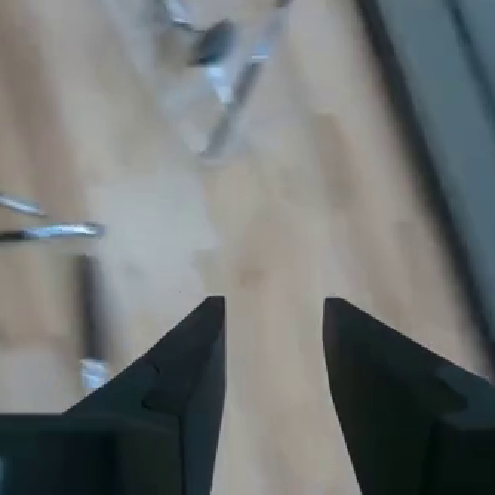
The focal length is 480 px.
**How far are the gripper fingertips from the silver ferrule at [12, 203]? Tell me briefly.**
It measures 27.9 cm.

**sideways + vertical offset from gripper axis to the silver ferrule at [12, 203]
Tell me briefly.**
It's 16.2 cm to the left and 4.4 cm down.

